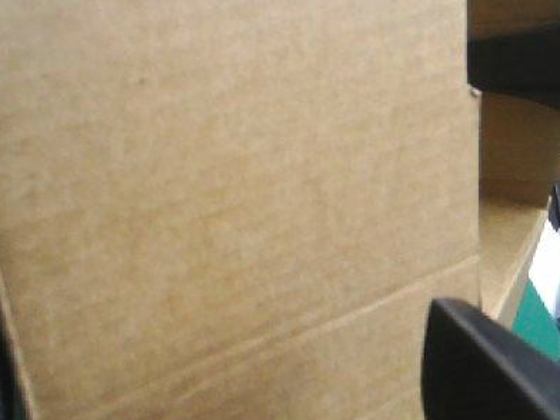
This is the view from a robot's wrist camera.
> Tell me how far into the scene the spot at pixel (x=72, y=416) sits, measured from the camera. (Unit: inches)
4.5 in
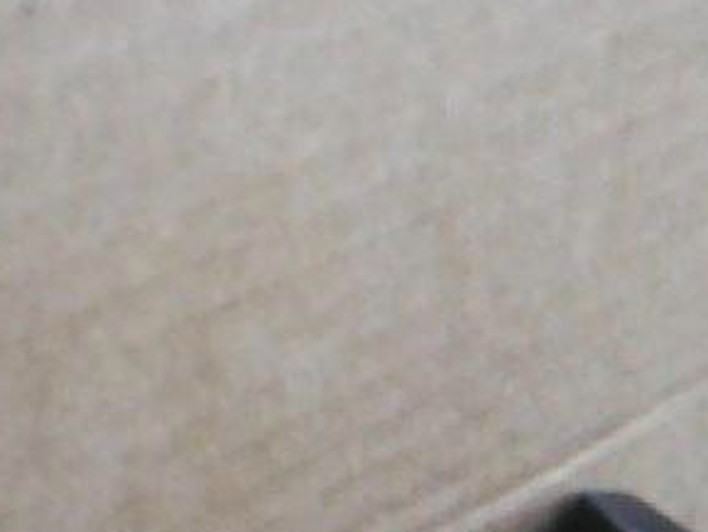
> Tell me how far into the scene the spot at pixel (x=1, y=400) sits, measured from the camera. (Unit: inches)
3.3 in
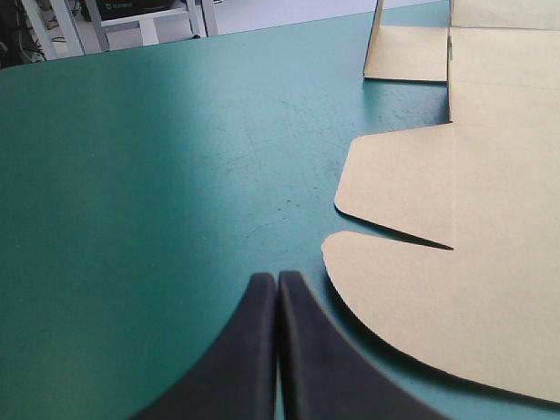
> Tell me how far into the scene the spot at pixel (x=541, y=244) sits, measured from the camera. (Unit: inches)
13.9 in
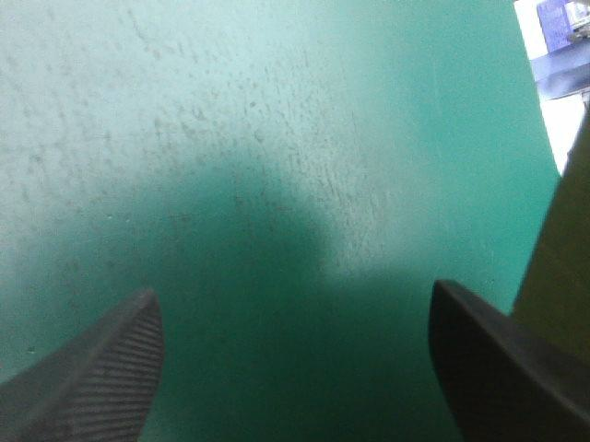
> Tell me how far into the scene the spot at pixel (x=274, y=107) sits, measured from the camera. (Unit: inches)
14.2 in
